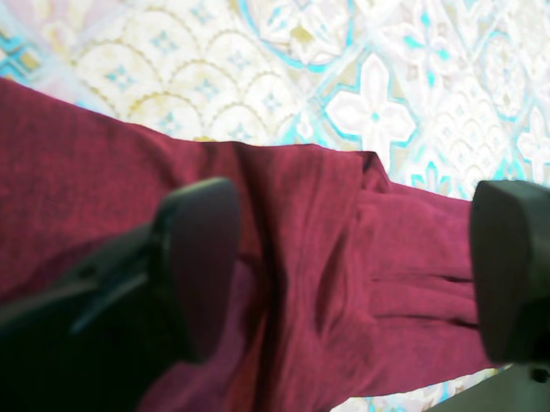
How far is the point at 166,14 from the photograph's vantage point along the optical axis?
0.23 m

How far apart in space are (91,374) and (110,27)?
0.603ft

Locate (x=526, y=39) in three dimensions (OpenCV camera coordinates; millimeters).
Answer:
(266, -180, 426)

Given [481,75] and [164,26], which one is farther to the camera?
[481,75]

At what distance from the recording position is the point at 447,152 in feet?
1.12

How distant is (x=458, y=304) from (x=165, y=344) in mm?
271

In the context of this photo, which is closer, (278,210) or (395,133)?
(278,210)

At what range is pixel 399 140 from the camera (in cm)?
31.3

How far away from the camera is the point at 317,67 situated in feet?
0.91

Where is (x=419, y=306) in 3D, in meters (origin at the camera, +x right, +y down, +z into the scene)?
(0.100, 0.070, 0.284)

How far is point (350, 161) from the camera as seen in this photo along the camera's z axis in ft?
0.86

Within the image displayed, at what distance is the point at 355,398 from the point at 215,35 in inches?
9.09

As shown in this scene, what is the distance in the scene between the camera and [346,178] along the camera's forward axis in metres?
0.26

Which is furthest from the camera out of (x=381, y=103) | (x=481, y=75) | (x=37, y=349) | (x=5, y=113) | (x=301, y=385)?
(x=481, y=75)

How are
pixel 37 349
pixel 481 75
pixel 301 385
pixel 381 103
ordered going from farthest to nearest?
1. pixel 481 75
2. pixel 381 103
3. pixel 301 385
4. pixel 37 349

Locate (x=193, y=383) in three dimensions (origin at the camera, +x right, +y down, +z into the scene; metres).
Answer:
(-0.038, 0.085, 0.214)

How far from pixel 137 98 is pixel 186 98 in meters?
0.02

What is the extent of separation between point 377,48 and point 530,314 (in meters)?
0.27

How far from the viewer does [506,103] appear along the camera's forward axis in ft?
1.30

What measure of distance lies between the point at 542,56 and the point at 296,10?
0.34 m

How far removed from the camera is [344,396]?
25.5 centimetres

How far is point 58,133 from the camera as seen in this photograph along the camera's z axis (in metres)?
0.20
